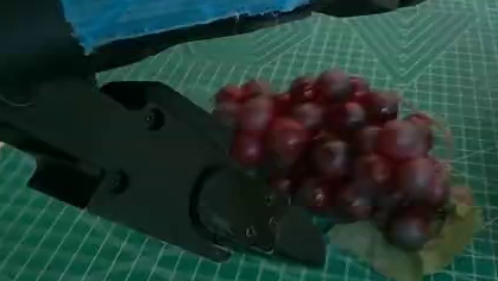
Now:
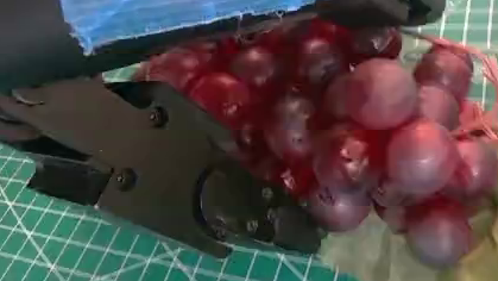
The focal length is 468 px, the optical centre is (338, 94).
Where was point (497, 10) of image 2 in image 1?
[433, 92]
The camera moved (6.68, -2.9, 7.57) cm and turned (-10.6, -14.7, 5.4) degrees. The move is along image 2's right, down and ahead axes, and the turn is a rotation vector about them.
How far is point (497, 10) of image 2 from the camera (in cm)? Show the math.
In image 1: (433, 92)
Lens distortion: small
Corrected for the turn = (433, 92) rotated by (10.6, 14.7, -5.4) degrees = (567, -17)
Disparity in x = 567 − 497 = 70 px
Pixels from centre = 567 − 338 = 229 px
Depth = (focal length × move right − pixels from centre × move ahead) ÷ disparity = (468 × 6.68 − 229 × 7.57) ÷ 70 = (3126.24 − 1733.53) ÷ 70 = 1392.71 ÷ 70 = 19.9 cm
